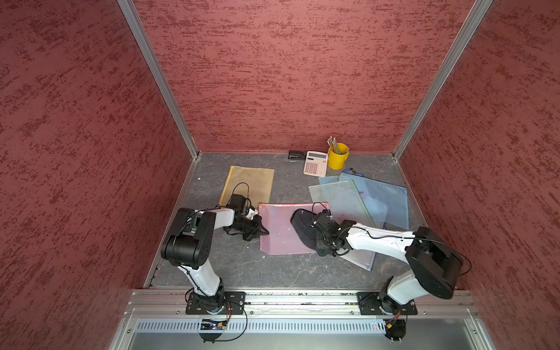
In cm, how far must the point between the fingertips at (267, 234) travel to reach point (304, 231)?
16.3
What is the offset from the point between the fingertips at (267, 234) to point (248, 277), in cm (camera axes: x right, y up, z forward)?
-6.4, -13.5, -11.0
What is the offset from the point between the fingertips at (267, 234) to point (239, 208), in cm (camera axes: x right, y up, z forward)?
-9.8, 13.3, -11.8
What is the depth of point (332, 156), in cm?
109.6
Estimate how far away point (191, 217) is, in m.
0.545
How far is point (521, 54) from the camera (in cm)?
60.8
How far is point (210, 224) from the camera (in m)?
0.509
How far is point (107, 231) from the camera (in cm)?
66.2
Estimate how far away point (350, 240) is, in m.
0.599
